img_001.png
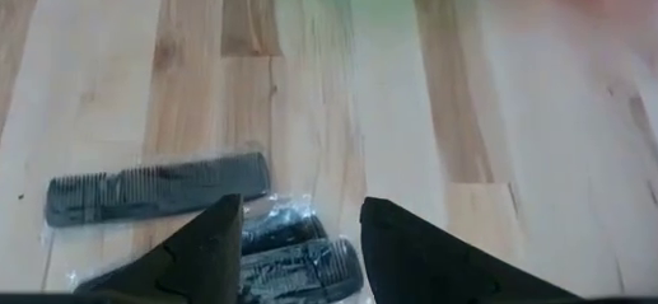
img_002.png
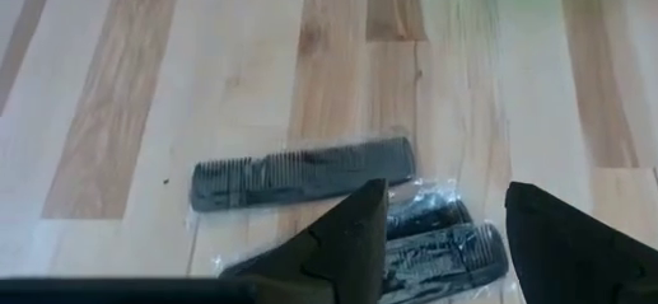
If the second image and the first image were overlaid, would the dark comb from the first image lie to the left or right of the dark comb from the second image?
Left

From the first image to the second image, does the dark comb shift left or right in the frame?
Right

